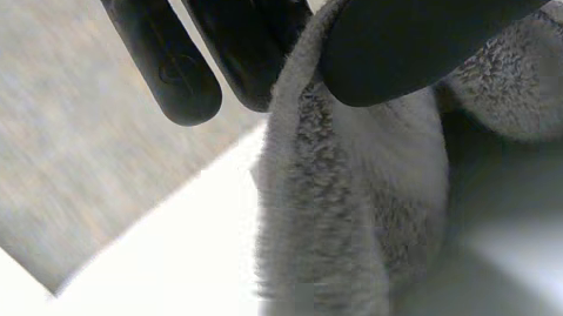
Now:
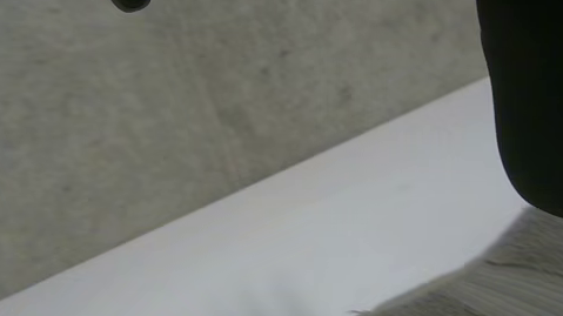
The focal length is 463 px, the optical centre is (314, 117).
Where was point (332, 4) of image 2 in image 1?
out of view
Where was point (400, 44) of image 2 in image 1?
out of view
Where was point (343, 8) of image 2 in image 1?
out of view
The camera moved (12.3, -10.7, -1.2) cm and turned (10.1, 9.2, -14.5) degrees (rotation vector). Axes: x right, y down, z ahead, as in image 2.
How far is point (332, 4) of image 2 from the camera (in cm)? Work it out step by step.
Same point in image 1: out of view, so can't triangulate
Depth by eye ≈ 72.5 cm
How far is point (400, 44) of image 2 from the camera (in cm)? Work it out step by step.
Same point in image 1: out of view, so can't triangulate
Depth by eye ≈ 77.9 cm
